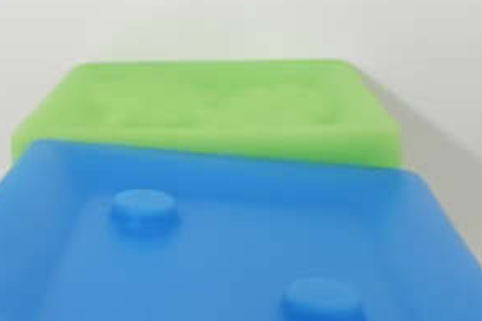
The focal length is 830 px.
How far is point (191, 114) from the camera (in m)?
0.122
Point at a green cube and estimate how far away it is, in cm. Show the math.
Pixel: (300, 109)
Edge pixels: (37, 107), (387, 114)
Size in the image = sqrt((387 - 37)^2 + (114 - 107)^2) = 350 px
Actual size ≈ 5.1 cm
Depth = focal length * actual size / size in the image = 830 * 5.1 / 350 = 12.1 cm
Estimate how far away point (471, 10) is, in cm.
15.5
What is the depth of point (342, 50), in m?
0.156
